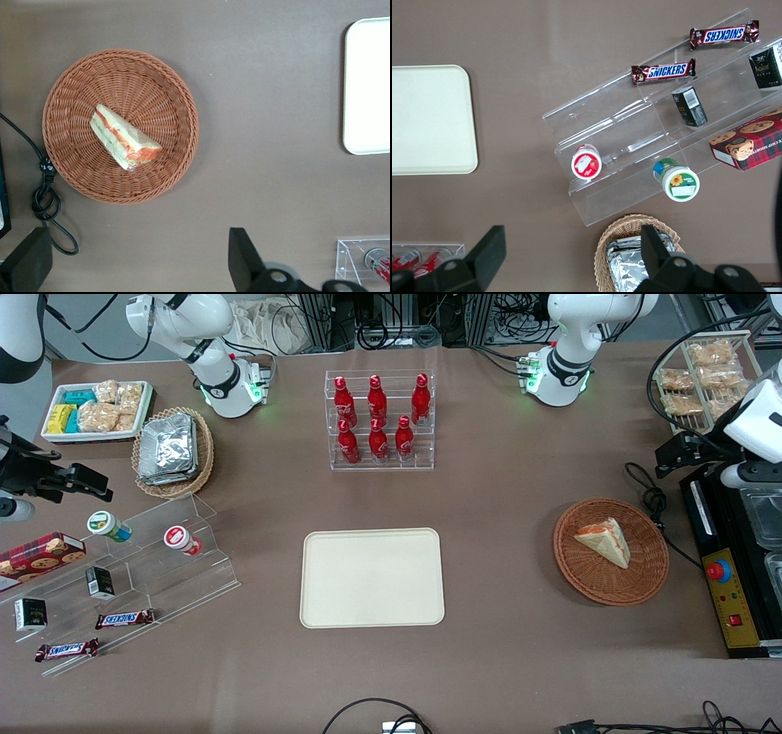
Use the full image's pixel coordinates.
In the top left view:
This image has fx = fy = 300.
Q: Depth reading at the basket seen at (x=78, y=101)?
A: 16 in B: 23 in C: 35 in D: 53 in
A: B
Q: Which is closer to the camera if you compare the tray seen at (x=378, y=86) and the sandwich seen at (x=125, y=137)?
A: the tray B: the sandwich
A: B
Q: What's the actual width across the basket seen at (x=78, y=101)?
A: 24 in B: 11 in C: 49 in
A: B
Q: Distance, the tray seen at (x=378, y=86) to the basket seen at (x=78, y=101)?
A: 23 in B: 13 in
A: A
